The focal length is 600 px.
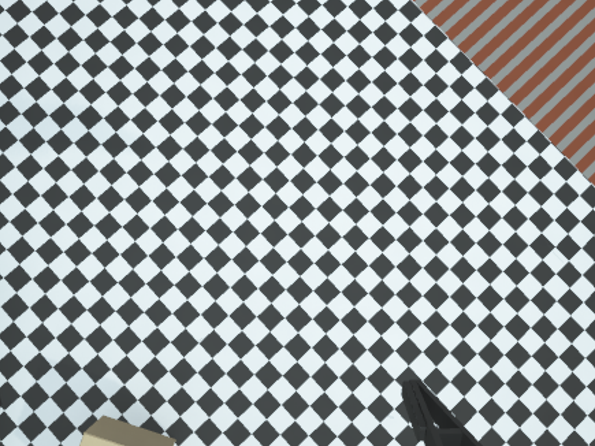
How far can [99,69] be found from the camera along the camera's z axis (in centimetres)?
28.4

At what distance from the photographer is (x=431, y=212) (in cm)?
29.2

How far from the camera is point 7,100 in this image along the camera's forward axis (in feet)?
0.912

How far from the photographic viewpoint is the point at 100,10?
0.287m

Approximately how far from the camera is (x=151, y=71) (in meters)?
0.286

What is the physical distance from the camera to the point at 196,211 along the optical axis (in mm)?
281

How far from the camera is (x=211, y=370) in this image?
27.3 cm

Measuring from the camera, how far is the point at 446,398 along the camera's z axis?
0.282 meters

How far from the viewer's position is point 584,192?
0.300 m
